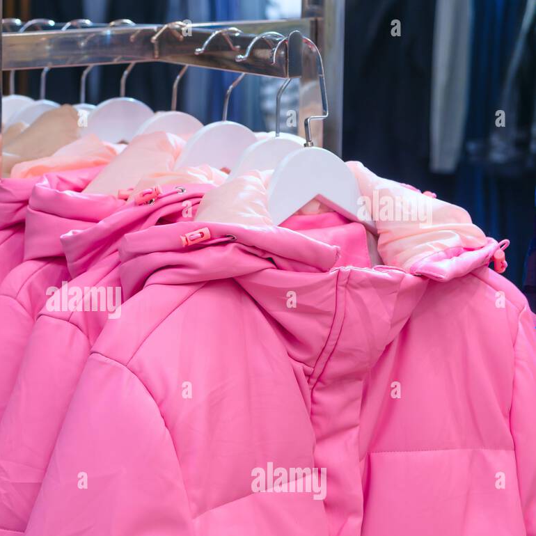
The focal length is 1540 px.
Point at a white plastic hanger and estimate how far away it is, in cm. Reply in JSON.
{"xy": [315, 172], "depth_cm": 152.7}
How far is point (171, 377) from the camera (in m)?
1.372
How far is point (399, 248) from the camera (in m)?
1.516
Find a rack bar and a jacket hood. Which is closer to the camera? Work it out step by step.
Rack bar: at (149, 51), depth ≈ 182.8 cm
Jacket hood: at (304, 249), depth ≈ 140.3 cm
Depths: 140.3 < 182.8
Closer to the camera: jacket hood
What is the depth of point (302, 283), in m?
1.405
